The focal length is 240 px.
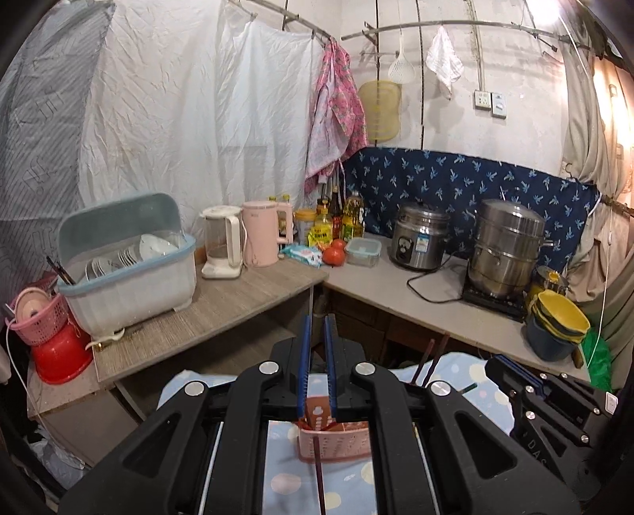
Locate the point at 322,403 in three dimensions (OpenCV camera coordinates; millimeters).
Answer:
(8, 213, 311)

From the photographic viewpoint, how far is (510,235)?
0.602m

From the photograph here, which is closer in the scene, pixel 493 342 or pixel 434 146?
pixel 493 342

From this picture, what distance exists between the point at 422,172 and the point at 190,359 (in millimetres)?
1374

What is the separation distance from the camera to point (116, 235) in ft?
1.790

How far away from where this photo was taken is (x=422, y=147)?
1146 mm

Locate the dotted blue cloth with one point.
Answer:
(468,372)

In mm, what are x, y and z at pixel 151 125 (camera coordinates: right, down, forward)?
(-533, -422, 562)

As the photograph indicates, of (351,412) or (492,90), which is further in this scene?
(492,90)

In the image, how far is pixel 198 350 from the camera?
892 mm

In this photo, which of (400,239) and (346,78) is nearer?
(400,239)

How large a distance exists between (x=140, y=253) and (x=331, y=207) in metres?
0.909

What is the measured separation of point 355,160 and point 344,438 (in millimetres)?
1360

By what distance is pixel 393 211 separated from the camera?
1.305m

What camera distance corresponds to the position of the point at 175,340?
1.636 feet

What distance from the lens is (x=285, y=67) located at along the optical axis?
0.902 meters

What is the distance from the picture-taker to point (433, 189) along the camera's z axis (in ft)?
3.590

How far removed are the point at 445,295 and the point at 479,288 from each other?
0.138 m

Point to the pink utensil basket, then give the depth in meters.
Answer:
(335,440), 0.264 meters
